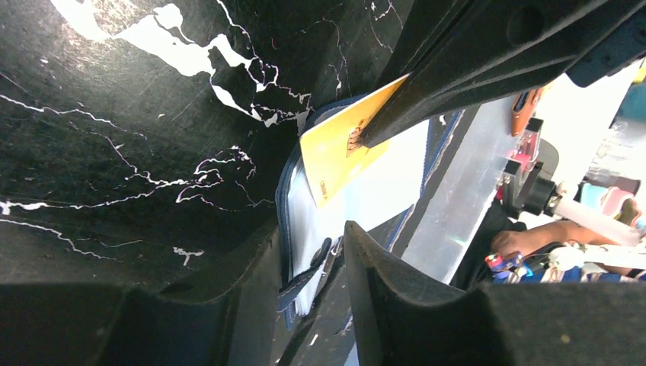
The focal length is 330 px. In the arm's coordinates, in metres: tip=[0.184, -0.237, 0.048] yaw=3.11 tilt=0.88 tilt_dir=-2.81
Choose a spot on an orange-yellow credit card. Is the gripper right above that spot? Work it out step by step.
Orange-yellow credit card: at (337, 158)
Spot straight below the gripper: (299, 218)
Offset right in the image: about 0.017 m
Offset up in the image: about 0.028 m
Image right, in the arm's axes = (cos(yaw), sin(yaw)) = (cos(3.11), sin(3.11)) = (-1.000, 0.032)
Image up, in the arm's axes = (-sin(yaw), cos(yaw)) = (-0.032, -1.000)
Move = offset right * image right + offset up * image up = 0.017 * (-1.000, 0.032) + 0.028 * (-0.032, -1.000) = (-0.018, -0.027) m
Goal = tip + move = (0.184, -0.237) + (-0.018, -0.027) = (0.166, -0.264) m
Distance to move = sqrt((-0.018)^2 + (-0.027)^2) = 0.032 m
Lined up (within 0.02 m)? 0.032 >= 0.02, so no
